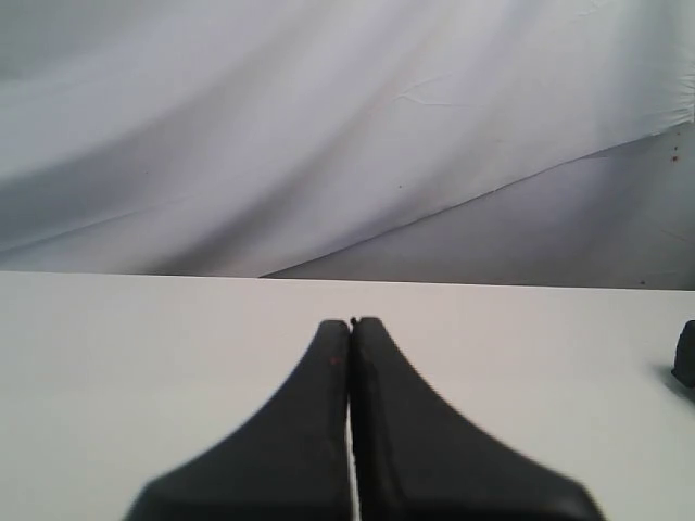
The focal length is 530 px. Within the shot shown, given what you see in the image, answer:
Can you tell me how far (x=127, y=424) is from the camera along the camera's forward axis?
43.5 centimetres

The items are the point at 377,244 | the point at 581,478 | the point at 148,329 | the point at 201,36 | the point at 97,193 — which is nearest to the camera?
the point at 581,478

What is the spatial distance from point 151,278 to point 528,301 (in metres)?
0.486

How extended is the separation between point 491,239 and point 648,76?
0.366 m

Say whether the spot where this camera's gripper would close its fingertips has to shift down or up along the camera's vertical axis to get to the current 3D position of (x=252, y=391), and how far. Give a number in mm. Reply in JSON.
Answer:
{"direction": "down", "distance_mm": 108}

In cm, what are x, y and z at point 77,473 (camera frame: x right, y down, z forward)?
(-19.1, 16.9, 38.5)

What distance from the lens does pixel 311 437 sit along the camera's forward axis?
69 millimetres

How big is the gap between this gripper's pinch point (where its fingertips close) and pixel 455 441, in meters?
0.053

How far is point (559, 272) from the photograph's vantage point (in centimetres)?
104.5

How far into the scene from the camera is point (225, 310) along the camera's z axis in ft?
2.035

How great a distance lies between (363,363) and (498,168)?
89.1 centimetres

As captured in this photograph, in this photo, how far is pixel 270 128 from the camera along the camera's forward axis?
2.799 feet

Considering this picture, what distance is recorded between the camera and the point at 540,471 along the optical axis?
6.1 cm

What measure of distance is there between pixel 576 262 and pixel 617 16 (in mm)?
437

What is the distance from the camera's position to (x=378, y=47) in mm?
829

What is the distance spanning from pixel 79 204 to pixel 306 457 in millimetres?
909

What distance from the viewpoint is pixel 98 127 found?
0.818 m

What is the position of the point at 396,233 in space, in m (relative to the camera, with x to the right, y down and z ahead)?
(0.093, -0.005, 0.969)

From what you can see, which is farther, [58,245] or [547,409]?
[58,245]

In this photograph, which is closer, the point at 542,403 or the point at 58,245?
the point at 542,403

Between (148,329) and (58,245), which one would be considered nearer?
(148,329)

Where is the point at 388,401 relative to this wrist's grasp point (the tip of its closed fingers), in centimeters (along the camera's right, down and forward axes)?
(0.5, -0.7, -3.9)

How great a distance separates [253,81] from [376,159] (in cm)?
23.4

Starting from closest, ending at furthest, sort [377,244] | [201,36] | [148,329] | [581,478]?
1. [581,478]
2. [148,329]
3. [201,36]
4. [377,244]

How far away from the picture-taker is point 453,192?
94.4 centimetres

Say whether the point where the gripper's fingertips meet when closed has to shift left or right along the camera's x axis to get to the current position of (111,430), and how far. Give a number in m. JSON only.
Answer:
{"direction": "left", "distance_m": 0.188}

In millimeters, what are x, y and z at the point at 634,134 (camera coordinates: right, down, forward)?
(494, -175, 923)
